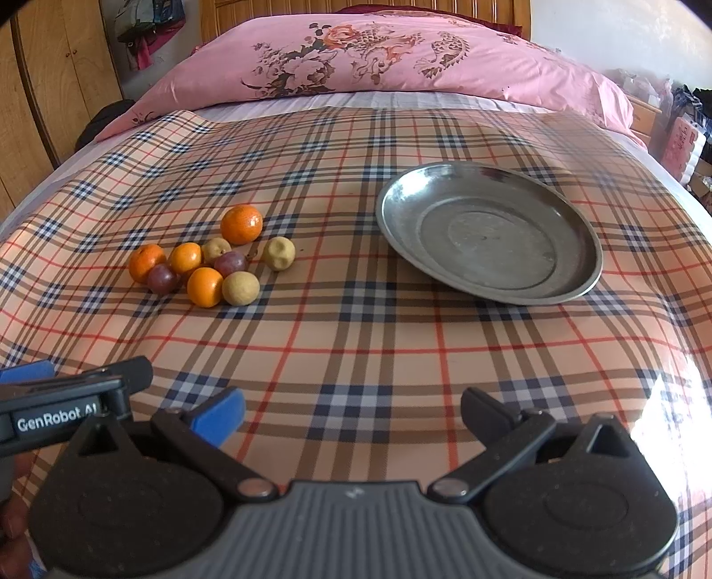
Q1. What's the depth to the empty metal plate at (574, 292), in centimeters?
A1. 20.8 centimetres

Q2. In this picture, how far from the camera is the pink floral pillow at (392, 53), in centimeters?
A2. 64.1 centimetres

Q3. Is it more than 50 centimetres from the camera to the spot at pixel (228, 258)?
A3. no

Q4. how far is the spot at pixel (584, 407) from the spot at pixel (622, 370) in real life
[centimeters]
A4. 4.8 centimetres

